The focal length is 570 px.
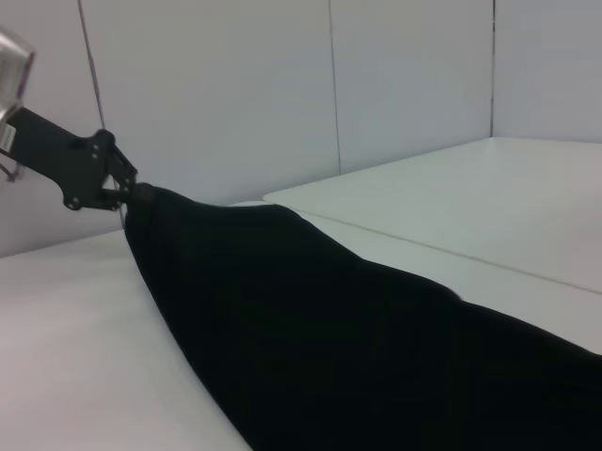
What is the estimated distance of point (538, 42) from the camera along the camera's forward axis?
3.517 feet

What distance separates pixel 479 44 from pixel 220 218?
0.716m

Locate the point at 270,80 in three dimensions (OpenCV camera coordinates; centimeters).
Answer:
(-5.6, -22.8, 88.7)

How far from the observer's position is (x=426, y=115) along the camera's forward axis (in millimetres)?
1097

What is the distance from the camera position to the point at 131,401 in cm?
37.1

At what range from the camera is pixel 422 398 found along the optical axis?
0.340m

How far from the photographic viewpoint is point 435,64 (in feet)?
3.529

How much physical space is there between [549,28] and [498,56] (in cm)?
11.8

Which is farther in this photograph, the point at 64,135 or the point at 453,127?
the point at 453,127

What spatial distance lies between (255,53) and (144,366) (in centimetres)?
57.7

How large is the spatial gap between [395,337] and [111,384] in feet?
0.656

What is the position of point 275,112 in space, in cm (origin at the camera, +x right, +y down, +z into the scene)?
(-4.9, -18.2, 90.5)

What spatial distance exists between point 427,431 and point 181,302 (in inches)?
10.33

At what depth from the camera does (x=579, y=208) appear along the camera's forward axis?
0.689 meters

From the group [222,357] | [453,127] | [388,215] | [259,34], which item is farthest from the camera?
[453,127]

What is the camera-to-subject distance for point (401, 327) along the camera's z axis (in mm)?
422

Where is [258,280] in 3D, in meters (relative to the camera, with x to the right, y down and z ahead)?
(-0.044, 0.049, 0.520)

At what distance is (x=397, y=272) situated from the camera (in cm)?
52.9

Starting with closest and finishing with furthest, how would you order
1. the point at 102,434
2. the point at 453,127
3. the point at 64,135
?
the point at 102,434, the point at 64,135, the point at 453,127

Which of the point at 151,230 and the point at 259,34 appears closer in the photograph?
the point at 151,230

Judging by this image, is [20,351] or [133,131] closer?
[20,351]

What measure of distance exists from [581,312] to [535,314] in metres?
0.033

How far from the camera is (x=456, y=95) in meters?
1.126
